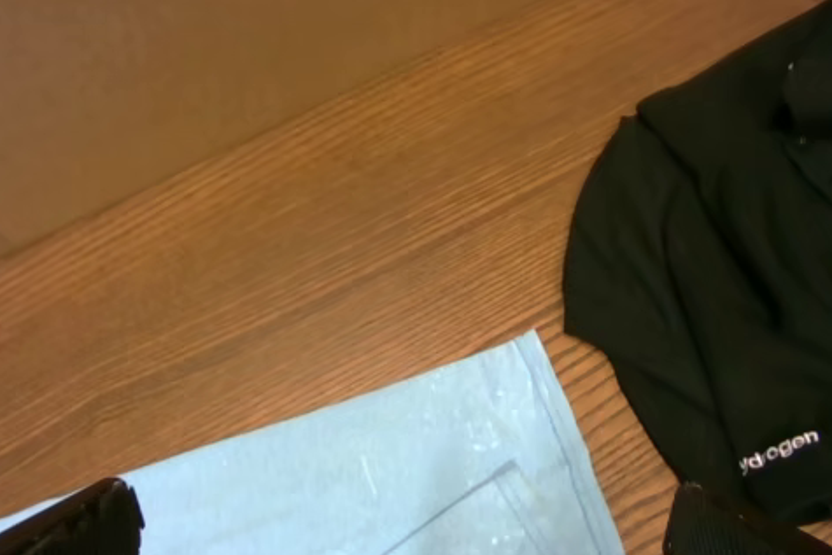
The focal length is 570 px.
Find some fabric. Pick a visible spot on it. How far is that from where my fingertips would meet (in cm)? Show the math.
Where the fingertips would meet: pixel (401, 511), depth ≈ 9.5 cm
Fabric: pixel (405, 505), depth ≈ 33.6 cm
Forward = object depth - fingertip depth = 33.6 - 9.5 = 24.1 cm
Right of the fingertips ≈ 0.2 cm
Down from the fingertips ≈ 8.5 cm
Straight-line distance = √(forward² + right² + down²) = √(24.1² + 0.2² + 8.5²) = 25.6 cm
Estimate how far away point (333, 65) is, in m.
0.46
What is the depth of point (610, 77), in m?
0.46
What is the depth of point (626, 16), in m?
0.49
